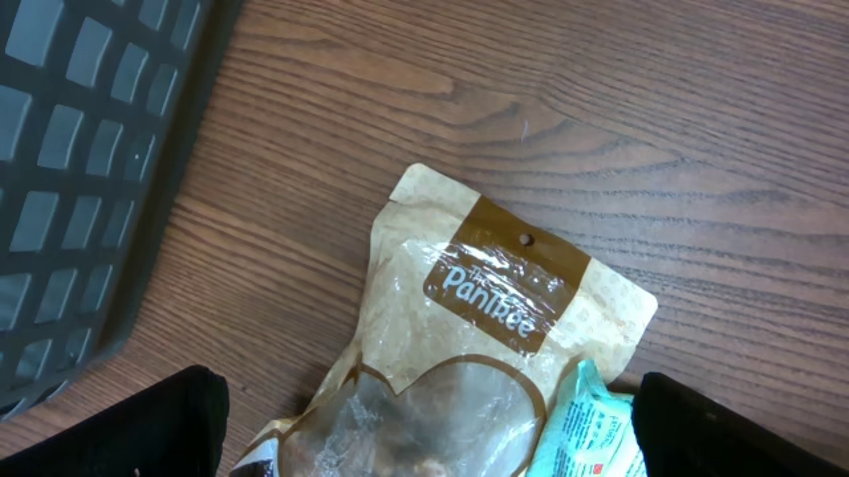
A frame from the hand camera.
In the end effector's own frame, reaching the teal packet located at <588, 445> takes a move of seventy-eight millimetres right, one hundred seven millimetres down and seventy millimetres forward.
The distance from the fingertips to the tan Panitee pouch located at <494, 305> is one hundred thirty-three millimetres.
